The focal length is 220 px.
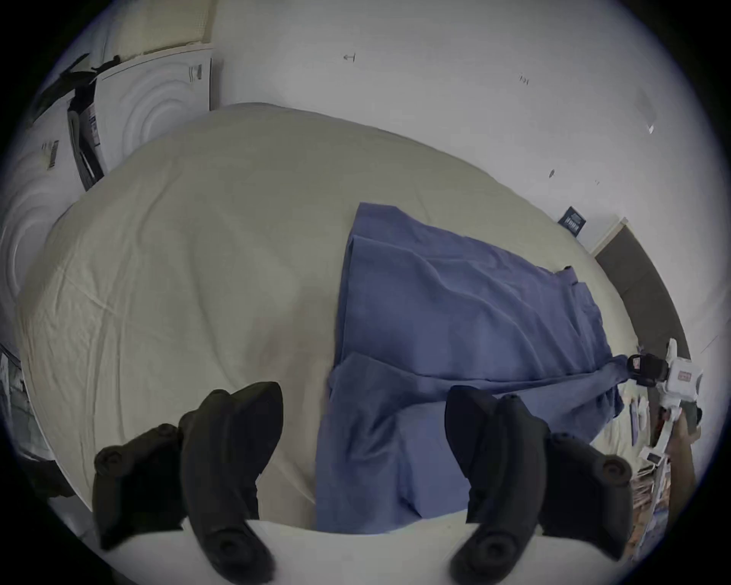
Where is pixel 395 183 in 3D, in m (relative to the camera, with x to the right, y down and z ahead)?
(0.054, -0.207, 0.372)

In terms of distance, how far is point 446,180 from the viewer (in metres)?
0.471

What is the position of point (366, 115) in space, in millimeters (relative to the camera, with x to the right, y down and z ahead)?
(0, -711, 671)

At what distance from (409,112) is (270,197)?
742 millimetres

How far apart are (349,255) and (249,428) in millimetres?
193

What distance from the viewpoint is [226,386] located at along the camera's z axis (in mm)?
137

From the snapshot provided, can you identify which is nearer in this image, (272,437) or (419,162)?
(272,437)

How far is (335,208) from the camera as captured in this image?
27.9cm

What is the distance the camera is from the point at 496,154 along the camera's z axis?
0.670 metres

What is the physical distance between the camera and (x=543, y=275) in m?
0.330

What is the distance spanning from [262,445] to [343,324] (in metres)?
0.128

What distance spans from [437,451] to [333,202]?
0.315 meters

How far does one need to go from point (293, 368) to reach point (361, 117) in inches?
36.52

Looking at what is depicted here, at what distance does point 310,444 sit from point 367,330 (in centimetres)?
10.7

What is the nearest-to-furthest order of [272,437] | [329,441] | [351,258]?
1. [272,437]
2. [329,441]
3. [351,258]

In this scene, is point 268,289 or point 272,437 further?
point 268,289

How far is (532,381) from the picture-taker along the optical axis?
8.09 inches

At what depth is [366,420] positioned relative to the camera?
147 mm

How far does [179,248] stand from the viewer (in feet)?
0.600

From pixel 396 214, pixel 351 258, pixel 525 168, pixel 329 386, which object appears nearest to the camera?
pixel 329 386

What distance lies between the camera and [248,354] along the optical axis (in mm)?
155

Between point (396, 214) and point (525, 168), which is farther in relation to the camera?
point (525, 168)

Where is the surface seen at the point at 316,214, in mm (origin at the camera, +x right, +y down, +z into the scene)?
(-64, -101, 262)
